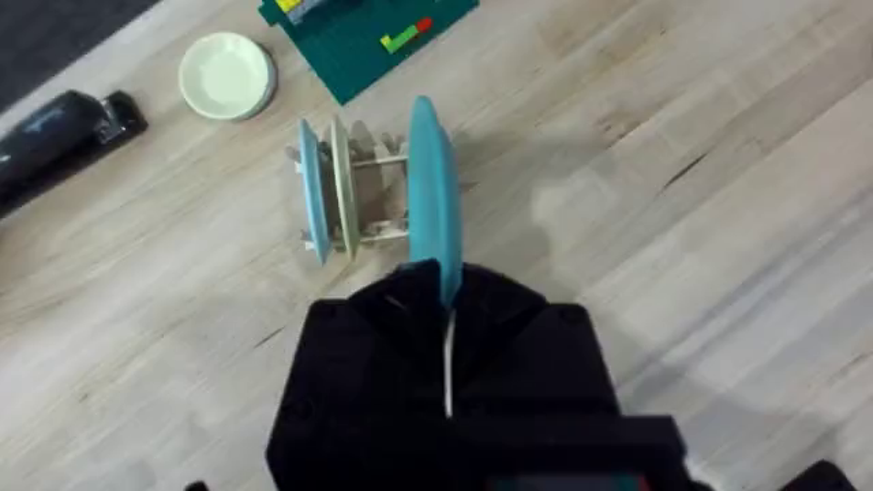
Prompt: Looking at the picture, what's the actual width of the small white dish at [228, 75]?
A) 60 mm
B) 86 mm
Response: B

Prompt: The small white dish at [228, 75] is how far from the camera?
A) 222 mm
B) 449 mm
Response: B

